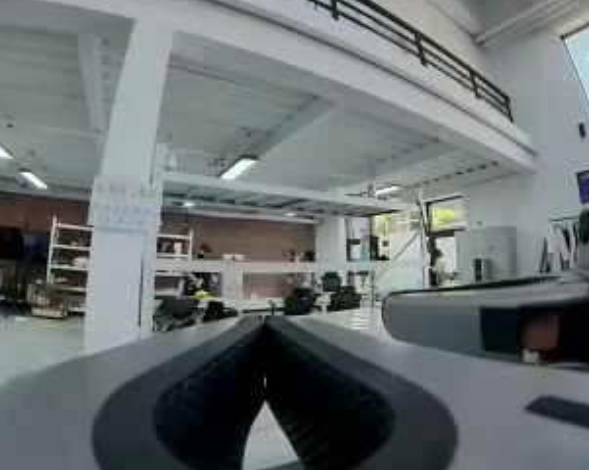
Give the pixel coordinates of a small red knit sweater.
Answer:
small red knit sweater not visible
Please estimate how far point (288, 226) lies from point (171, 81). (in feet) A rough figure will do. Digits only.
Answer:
12
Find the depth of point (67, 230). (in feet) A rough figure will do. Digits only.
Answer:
15
